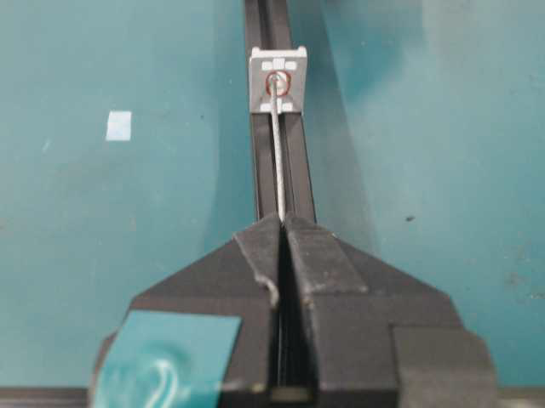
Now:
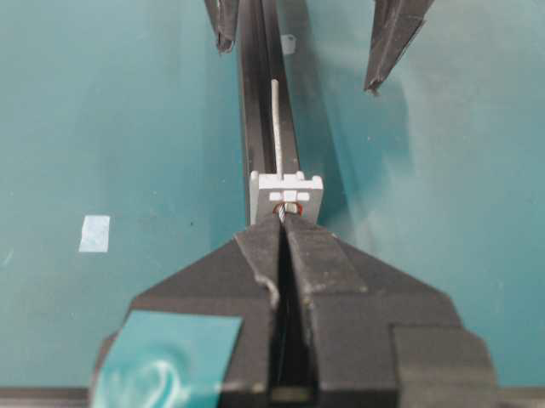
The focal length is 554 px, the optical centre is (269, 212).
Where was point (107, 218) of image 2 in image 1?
[129, 113]
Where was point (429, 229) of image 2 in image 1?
[415, 119]
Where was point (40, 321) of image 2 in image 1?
[74, 194]
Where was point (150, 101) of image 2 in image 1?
[164, 17]
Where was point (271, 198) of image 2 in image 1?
[262, 69]
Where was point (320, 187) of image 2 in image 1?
[304, 55]
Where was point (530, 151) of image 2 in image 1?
[516, 52]
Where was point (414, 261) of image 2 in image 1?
[400, 145]
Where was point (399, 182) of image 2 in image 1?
[390, 81]
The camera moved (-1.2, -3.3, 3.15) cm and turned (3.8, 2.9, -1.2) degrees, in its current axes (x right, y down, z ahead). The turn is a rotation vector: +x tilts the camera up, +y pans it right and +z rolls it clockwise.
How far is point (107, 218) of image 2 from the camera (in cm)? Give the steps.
Match in image 1: (129, 113)
Lens distortion: small
Without the rotation = (129, 113) rotated by (-3.8, -2.9, 1.2) degrees = (102, 146)
Parallax in y = 146 - 218 = -72 px
Pixels from centre = 146 - 212 = -66 px
Depth = (focal length × move down - pixels from centre × move ahead) / parallax = (554 × (-3.3) - (-66) × 3.15) / (-72) = (-1828.2 - (-207.9)) / (-72) = -1620.3 / (-72) = 22.5 cm
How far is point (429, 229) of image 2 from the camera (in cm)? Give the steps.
Match in image 1: (415, 119)
Lens distortion: small
Without the rotation = (415, 119) rotated by (-3.8, -2.9, 1.2) degrees = (386, 160)
Parallax in y = 160 - 229 = -69 px
Pixels from centre = 160 - 212 = -52 px
Depth = (focal length × move down - pixels from centre × move ahead) / parallax = (554 × (-3.3) - (-52) × 3.15) / (-69) = (-1828.2 - (-163.8)) / (-69) = -1664.4 / (-69) = 24.1 cm
